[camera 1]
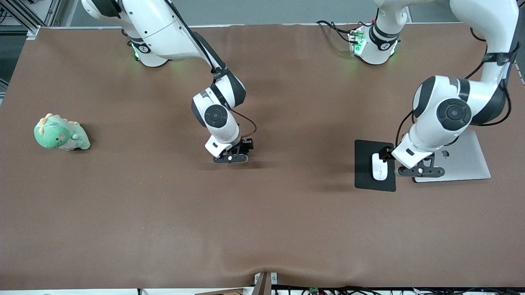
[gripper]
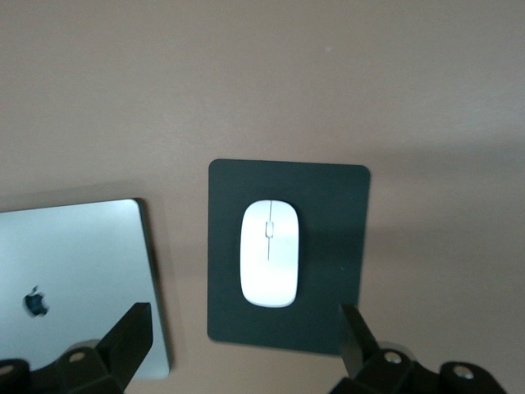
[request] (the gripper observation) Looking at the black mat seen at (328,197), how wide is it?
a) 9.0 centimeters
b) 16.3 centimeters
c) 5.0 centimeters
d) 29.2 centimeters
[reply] b
